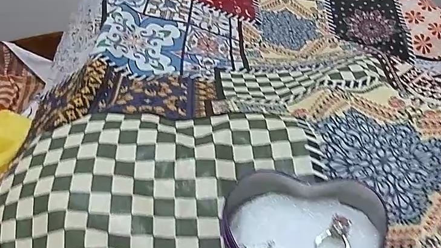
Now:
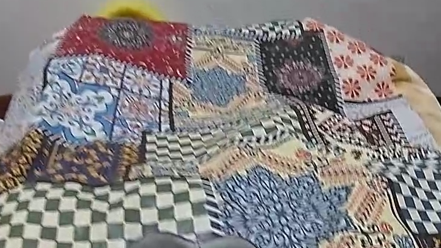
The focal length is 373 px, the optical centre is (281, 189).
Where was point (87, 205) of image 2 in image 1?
[170, 139]
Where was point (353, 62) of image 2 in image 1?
[424, 18]
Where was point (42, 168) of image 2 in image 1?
[108, 100]
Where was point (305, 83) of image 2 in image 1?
[376, 34]
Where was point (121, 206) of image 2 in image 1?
[210, 141]
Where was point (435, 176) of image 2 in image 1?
out of view
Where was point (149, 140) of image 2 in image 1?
[224, 77]
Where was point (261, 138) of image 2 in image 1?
[350, 82]
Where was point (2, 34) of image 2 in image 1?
out of view
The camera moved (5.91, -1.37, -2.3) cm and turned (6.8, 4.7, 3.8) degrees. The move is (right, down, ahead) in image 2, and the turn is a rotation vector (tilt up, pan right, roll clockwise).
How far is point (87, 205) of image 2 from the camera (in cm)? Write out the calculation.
Match in image 1: (170, 139)
Lens distortion: too large to triangulate
Depth by eye ≈ 28.6 cm
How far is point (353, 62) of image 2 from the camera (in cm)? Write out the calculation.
Match in image 1: (424, 18)
Lens distortion: too large to triangulate
Depth by eye ≈ 71.8 cm
